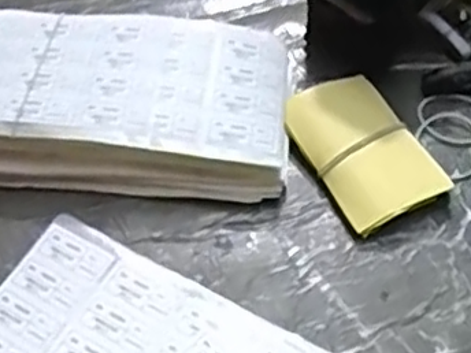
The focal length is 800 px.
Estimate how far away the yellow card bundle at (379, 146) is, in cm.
45.2
